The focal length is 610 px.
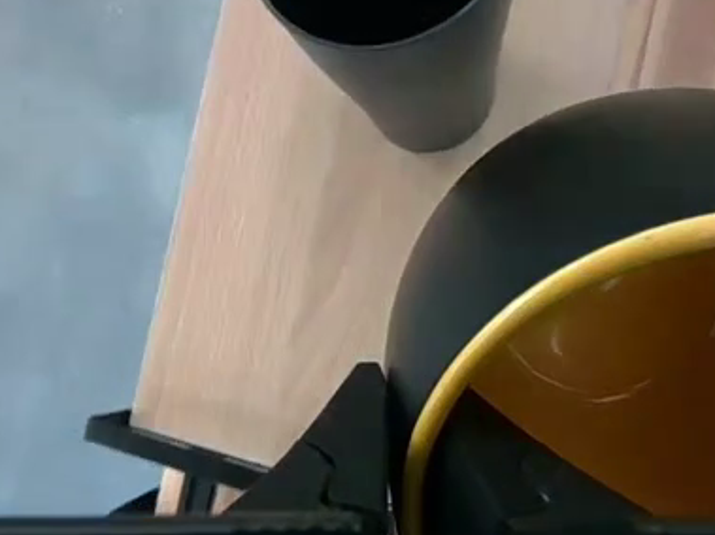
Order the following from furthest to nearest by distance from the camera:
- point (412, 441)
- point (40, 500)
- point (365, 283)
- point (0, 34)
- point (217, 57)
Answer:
point (0, 34)
point (40, 500)
point (217, 57)
point (365, 283)
point (412, 441)

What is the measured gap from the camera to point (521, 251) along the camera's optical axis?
79 millimetres

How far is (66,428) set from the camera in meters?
1.438

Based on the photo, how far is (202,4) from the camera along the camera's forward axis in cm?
146.3

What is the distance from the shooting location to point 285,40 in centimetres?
31.7

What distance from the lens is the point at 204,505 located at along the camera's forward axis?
0.334 metres

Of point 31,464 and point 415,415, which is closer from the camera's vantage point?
point 415,415

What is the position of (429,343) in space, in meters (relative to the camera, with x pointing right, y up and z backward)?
(0.010, -0.011, -0.085)

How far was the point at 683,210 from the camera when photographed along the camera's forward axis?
6.9 centimetres

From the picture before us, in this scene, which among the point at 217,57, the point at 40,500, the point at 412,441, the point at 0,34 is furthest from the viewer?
the point at 0,34

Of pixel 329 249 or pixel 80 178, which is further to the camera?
pixel 80 178

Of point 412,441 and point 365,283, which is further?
point 365,283

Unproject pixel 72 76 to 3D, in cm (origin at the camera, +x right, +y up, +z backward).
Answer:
(-71.0, 47.6, -152.9)

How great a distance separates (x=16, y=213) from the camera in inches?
60.15

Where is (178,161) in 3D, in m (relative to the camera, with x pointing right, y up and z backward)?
(-0.417, 0.247, -1.430)

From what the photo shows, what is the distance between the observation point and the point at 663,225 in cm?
6.8

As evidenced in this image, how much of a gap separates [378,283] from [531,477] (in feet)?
0.747

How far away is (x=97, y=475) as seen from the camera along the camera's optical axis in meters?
1.409

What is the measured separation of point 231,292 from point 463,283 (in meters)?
0.237

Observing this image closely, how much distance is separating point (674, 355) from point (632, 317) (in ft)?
0.046

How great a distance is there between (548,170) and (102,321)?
1499 millimetres

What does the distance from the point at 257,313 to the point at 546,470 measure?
9.77 inches

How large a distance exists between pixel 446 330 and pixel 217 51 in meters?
0.283
